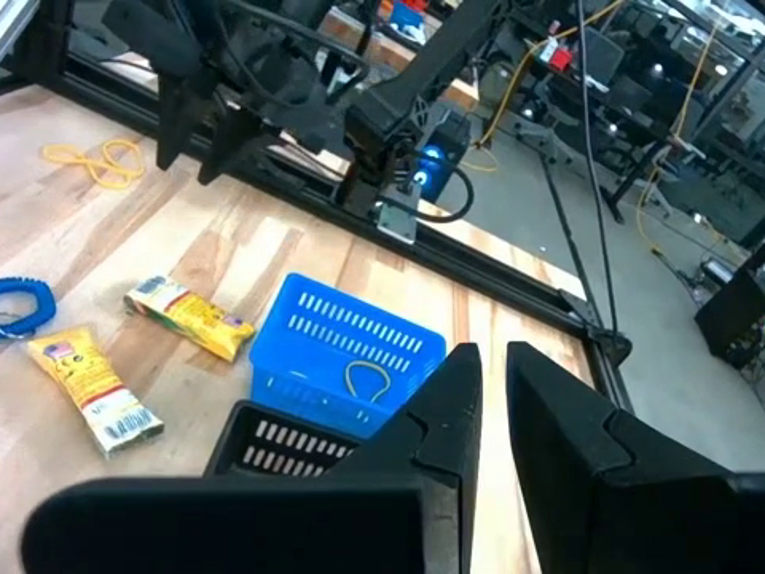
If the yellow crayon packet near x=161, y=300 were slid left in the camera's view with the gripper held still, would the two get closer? No
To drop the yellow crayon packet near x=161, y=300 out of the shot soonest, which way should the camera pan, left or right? Right
